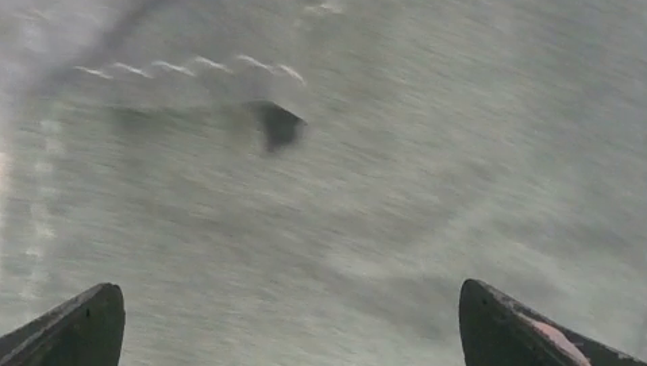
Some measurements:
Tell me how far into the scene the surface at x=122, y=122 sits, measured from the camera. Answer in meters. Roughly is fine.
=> 0.31 m.
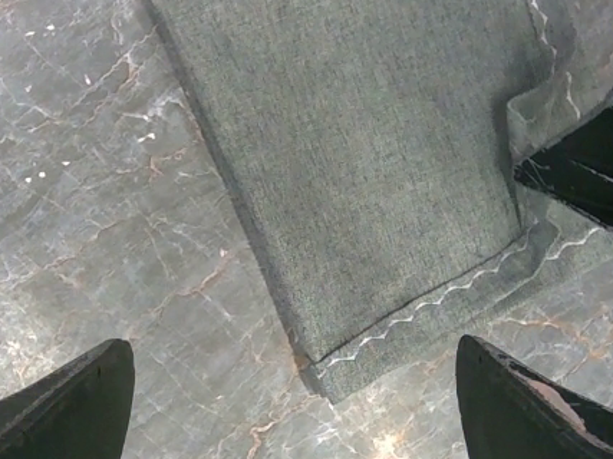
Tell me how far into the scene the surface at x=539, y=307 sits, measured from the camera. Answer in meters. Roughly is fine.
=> 0.40 m.
